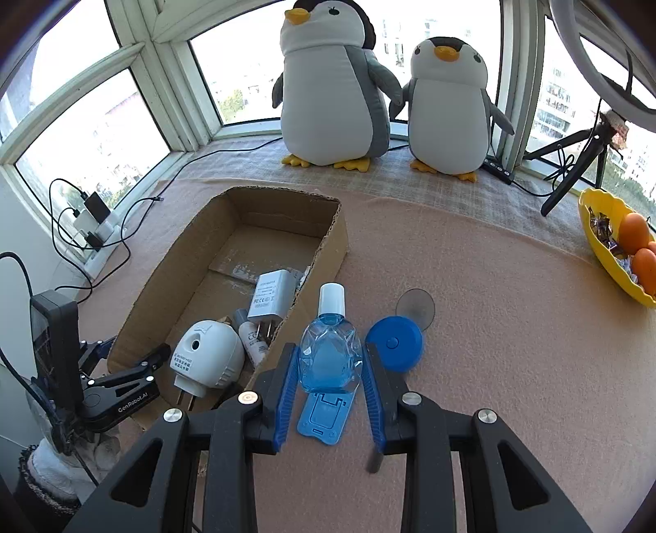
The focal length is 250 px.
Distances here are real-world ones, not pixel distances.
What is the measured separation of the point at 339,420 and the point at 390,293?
0.416 ft

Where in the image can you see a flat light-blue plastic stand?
[325,415]

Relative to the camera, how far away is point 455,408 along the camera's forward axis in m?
0.173

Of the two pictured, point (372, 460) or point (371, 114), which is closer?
point (372, 460)

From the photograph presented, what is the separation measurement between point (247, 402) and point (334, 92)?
1.184ft

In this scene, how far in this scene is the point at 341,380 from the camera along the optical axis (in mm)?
100

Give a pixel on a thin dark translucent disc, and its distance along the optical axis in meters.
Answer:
[416,306], 0.218 meters

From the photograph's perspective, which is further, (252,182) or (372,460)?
(252,182)

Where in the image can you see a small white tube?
(252, 340)

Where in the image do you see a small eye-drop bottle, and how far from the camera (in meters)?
[330,356], 0.103 meters

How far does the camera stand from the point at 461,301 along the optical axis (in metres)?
0.222

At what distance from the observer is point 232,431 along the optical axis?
0.058 metres

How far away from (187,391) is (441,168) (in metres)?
0.406

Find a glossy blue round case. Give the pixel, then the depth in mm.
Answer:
(395, 342), 196 mm

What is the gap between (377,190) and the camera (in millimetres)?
326

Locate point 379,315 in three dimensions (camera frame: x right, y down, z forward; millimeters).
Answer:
(46, 30, 230)

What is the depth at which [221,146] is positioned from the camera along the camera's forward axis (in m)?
0.512

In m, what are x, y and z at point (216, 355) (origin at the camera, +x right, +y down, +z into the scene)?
(-0.089, 0.057, 0.180)

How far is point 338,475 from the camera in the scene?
0.526 feet

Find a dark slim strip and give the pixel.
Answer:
[375, 458]

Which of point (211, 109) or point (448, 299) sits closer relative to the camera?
point (448, 299)

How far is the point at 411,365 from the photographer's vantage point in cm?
18.5

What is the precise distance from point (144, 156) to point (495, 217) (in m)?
0.763
